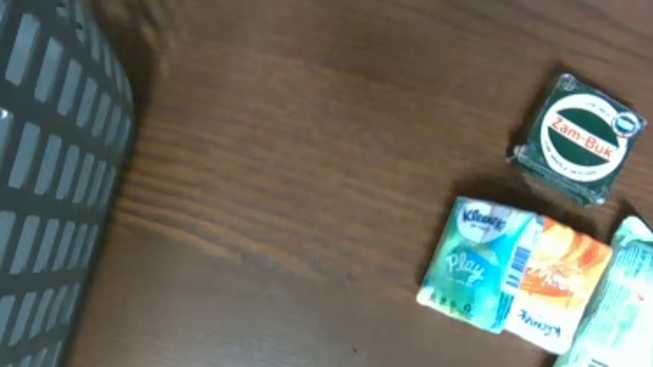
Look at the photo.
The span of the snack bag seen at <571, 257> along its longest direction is 0.07 m.
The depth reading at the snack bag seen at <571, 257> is 0.35 m.
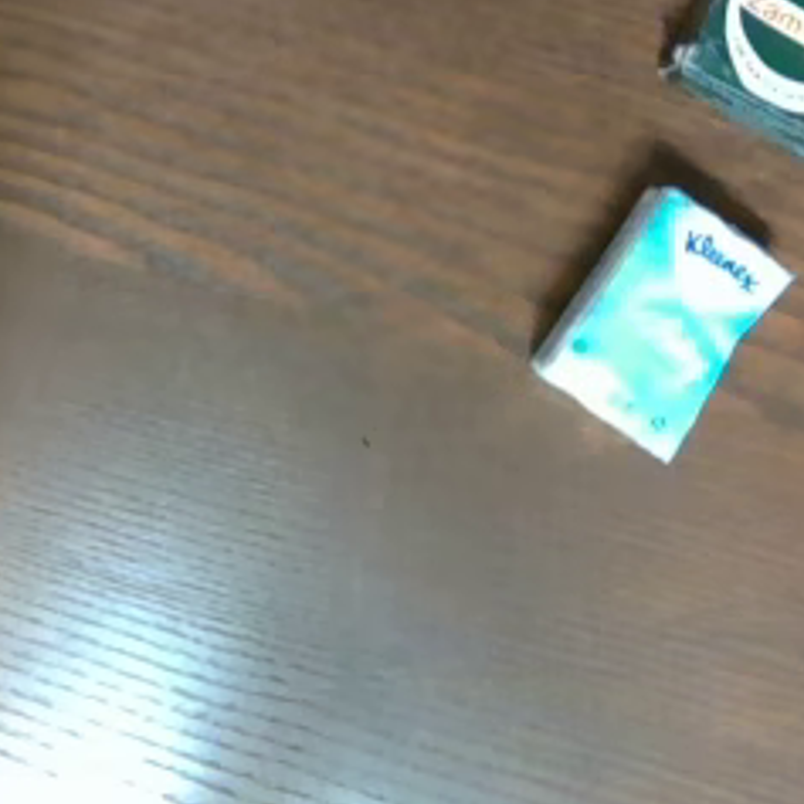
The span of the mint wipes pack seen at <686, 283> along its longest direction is 0.07 m.
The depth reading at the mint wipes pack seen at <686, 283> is 0.35 m.
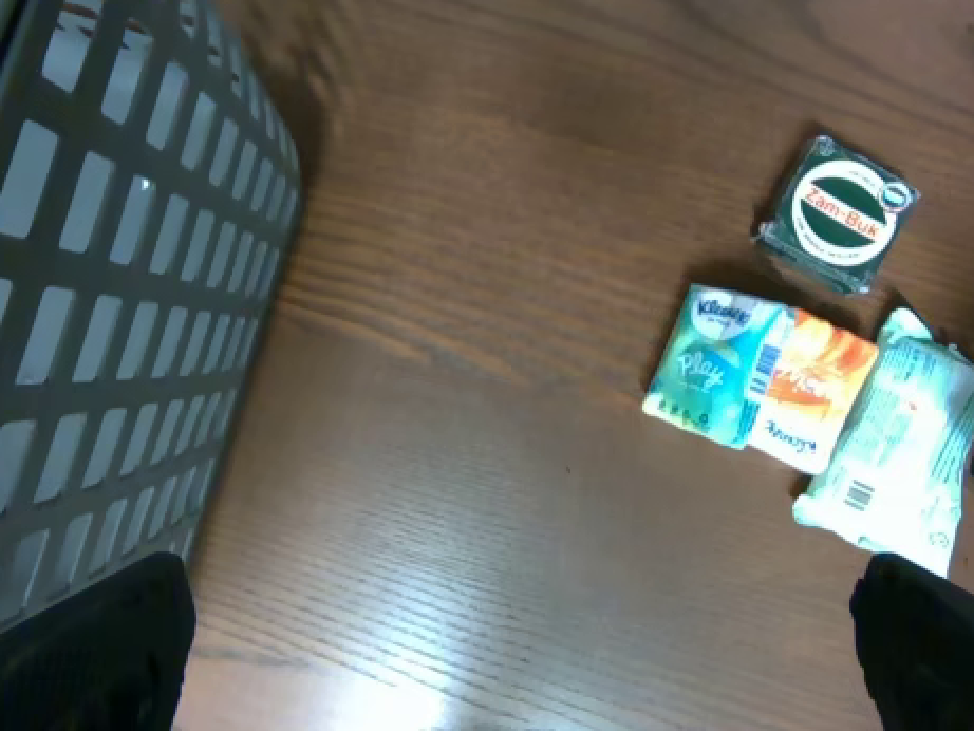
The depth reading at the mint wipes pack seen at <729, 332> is 0.34 m.
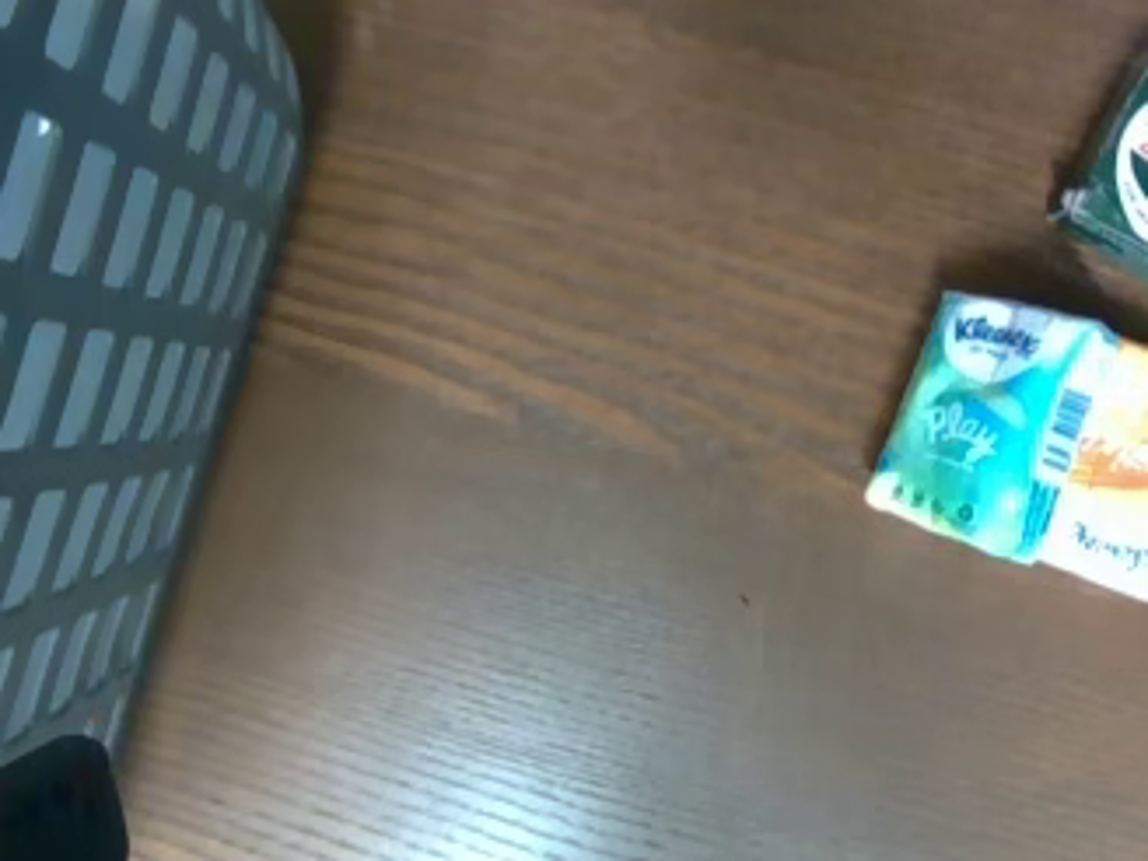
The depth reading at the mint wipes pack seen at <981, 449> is 0.34 m.
